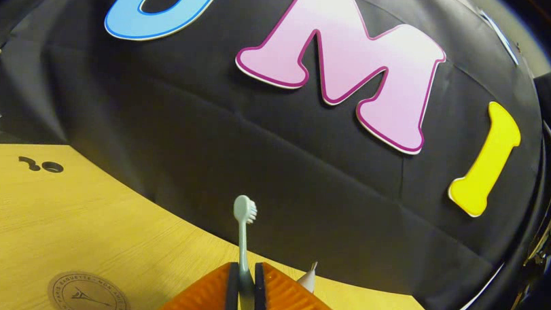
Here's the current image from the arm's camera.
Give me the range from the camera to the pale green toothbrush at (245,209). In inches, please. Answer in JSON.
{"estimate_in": 6.5}
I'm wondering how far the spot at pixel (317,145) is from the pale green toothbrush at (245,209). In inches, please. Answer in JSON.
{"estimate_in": 8.0}
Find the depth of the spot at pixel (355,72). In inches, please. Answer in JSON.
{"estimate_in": 12.5}
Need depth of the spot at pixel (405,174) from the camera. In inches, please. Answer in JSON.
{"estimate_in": 13.2}
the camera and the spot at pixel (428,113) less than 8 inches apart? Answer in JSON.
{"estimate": false}
